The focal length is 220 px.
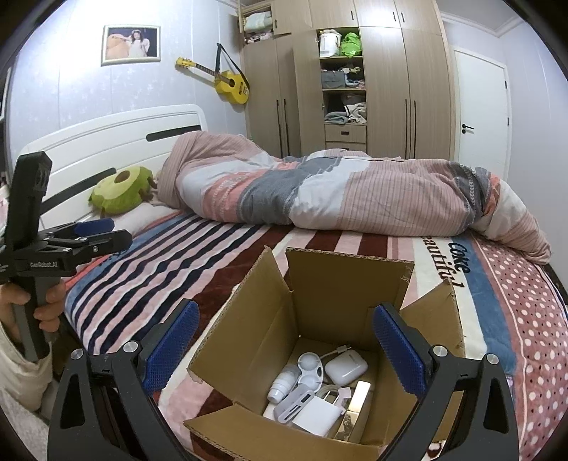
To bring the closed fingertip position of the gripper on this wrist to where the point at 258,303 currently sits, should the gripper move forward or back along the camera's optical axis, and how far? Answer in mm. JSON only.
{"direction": "forward", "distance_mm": 82}

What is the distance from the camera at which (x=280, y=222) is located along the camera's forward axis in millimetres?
682

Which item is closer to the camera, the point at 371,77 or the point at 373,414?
the point at 373,414

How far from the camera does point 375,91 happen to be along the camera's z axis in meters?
1.501

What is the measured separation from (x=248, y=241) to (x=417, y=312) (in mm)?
522

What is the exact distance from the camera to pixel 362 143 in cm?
184.7

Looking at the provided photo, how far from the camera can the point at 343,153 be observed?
41.25 inches

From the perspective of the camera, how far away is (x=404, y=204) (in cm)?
54.1

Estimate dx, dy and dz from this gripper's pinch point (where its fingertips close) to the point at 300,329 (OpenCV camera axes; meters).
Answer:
(0.024, 0.094, 0.178)

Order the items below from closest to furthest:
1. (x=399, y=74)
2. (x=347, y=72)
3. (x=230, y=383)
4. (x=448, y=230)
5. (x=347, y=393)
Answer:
(x=230, y=383) < (x=347, y=393) < (x=448, y=230) < (x=399, y=74) < (x=347, y=72)

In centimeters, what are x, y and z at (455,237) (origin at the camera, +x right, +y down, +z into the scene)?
(54.1, -1.4, 52.8)

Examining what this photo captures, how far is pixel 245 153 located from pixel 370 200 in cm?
77.4

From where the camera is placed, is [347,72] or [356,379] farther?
[347,72]

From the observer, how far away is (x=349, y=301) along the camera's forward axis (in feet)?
0.776

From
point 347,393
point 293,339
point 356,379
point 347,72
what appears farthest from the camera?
point 347,72

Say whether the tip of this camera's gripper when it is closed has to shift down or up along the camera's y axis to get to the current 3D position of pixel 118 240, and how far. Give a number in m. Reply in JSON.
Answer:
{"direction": "up", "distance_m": 0.038}

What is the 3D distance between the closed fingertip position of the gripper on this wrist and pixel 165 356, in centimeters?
7.7

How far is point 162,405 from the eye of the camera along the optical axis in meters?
0.224

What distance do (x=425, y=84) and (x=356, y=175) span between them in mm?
1706

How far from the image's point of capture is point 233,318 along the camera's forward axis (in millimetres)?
176

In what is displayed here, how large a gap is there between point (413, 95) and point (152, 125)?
211.1 centimetres

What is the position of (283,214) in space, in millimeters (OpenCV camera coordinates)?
(1, -83, 648)

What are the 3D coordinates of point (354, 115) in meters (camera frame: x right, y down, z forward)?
(0.681, -1.219, 1.769)

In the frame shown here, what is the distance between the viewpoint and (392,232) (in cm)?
57.1

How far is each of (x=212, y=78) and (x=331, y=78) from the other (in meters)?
1.133

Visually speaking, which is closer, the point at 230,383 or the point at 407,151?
the point at 230,383

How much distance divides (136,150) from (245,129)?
4.711ft
